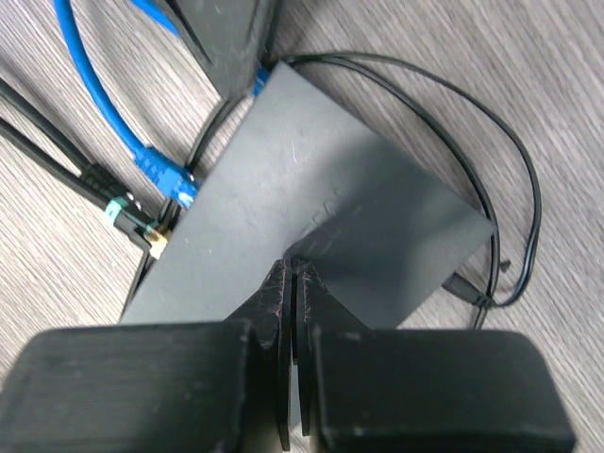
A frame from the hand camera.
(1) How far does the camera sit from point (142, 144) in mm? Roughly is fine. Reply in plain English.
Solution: Approximately 163 millimetres.
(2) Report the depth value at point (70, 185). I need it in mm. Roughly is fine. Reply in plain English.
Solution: It's roughly 181 millimetres from the lens.
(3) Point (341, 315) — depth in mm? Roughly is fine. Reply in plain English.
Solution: 89 millimetres.
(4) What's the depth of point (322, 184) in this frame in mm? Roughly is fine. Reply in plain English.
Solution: Close to 139 millimetres.
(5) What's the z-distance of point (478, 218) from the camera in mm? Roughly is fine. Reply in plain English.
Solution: Point (478, 218) sits about 131 millimetres away.
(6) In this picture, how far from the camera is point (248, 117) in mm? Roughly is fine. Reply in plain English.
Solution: It's roughly 137 millimetres from the lens.
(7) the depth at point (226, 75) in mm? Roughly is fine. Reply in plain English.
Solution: About 129 millimetres.
